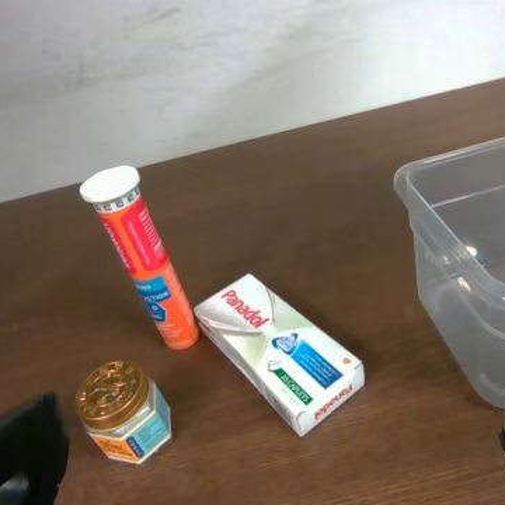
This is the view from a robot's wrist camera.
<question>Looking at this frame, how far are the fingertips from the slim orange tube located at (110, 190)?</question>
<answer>From the fingertips, the distance to the slim orange tube comes to 20.1 centimeters.</answer>
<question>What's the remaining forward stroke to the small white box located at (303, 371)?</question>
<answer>The forward distance from the fingertips along the gripper's axis to the small white box is 13.9 centimeters.</answer>
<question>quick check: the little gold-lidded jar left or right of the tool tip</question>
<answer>In this image, the little gold-lidded jar sits on the gripper's left.</answer>
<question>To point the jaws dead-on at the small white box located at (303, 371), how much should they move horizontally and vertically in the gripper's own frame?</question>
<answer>The in-plane displacement from the gripper axis to the small white box located at (303, 371) amounts to 0.8 centimeters to the right and 10.7 centimeters down.</answer>
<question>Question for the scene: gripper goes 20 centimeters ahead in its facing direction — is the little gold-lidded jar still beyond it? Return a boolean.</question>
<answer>false</answer>
